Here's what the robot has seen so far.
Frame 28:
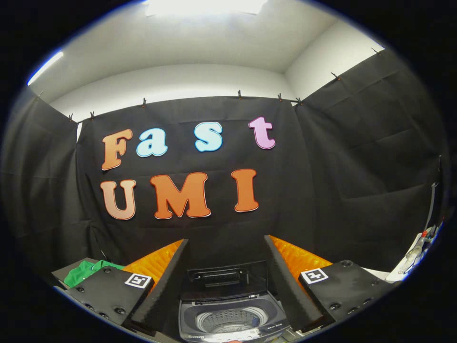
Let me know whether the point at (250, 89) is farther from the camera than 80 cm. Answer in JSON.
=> {"answer": true}
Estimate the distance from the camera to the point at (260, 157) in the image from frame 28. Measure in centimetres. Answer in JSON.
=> {"answer_cm": 106.5}
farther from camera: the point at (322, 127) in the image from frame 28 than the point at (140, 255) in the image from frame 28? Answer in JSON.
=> {"answer": true}
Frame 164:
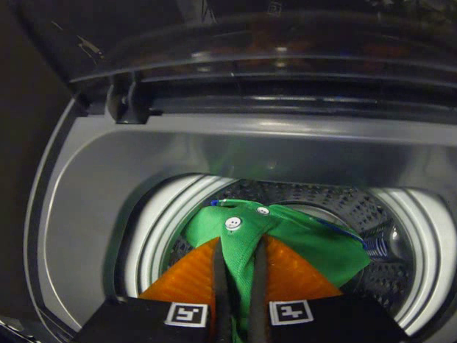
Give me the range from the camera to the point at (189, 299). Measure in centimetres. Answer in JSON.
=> {"answer_cm": 8.5}
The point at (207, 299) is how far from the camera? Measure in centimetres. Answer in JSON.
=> {"answer_cm": 8.5}
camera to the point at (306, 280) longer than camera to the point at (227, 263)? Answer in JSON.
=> {"answer": false}
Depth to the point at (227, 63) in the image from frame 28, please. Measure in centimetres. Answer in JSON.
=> {"answer_cm": 166.4}
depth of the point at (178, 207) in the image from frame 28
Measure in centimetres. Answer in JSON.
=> {"answer_cm": 93.2}
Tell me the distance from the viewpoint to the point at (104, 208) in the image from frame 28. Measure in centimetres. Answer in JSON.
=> {"answer_cm": 84.0}
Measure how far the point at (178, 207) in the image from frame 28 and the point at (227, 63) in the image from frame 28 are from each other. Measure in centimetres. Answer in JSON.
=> {"answer_cm": 219.9}
